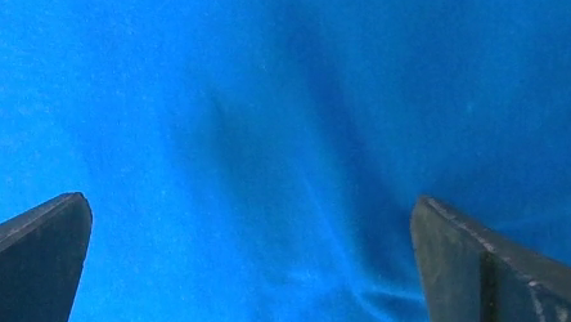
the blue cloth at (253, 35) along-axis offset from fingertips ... 43mm
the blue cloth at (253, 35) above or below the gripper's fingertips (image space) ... above
